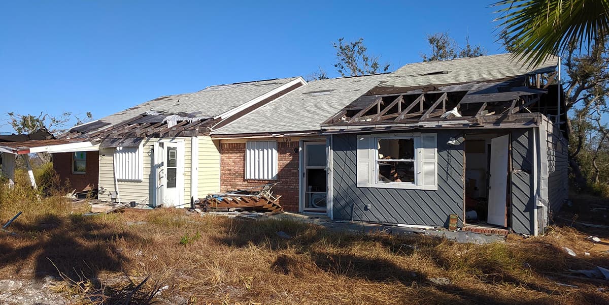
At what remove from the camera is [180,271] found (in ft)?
20.5

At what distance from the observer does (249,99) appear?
1725 centimetres

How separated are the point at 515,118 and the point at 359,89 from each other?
7.81m

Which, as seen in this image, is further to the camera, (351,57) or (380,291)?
(351,57)

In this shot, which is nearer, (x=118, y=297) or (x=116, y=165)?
(x=118, y=297)

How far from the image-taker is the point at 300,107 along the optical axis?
52.2 ft

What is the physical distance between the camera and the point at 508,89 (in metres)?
10.8

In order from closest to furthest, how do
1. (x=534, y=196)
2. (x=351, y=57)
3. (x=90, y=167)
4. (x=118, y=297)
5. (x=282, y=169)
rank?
(x=118, y=297) < (x=534, y=196) < (x=282, y=169) < (x=90, y=167) < (x=351, y=57)

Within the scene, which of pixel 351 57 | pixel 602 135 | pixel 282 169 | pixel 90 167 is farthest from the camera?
pixel 351 57

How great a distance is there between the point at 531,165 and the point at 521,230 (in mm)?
1480

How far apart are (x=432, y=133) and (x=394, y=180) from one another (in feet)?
5.63

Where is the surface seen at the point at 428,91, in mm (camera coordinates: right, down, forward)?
(3545, -1733, 12031)

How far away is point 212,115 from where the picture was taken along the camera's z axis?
15.5m

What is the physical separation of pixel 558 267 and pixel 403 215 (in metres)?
4.29

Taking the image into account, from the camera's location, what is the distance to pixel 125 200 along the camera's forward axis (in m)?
15.5

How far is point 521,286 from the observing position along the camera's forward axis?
5.86m

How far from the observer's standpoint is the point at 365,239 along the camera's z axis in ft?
27.2

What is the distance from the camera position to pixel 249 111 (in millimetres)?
16859

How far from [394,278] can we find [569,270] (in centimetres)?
304

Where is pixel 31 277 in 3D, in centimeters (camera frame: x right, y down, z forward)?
(-404, 185, 624)

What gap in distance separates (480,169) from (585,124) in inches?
581

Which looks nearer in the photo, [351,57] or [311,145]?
[311,145]

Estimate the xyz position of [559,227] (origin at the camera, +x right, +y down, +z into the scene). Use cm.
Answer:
(617, 183, 1020)
